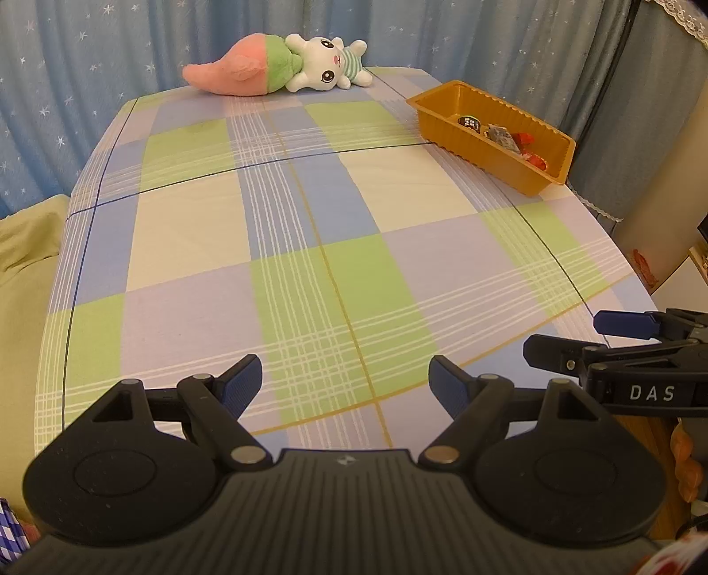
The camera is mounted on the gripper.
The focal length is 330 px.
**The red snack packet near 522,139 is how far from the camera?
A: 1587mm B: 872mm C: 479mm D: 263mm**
C

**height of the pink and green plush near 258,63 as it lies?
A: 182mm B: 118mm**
B

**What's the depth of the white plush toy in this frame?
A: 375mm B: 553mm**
B

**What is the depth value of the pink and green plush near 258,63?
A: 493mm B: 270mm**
A

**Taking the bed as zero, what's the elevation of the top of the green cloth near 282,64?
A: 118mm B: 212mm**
A

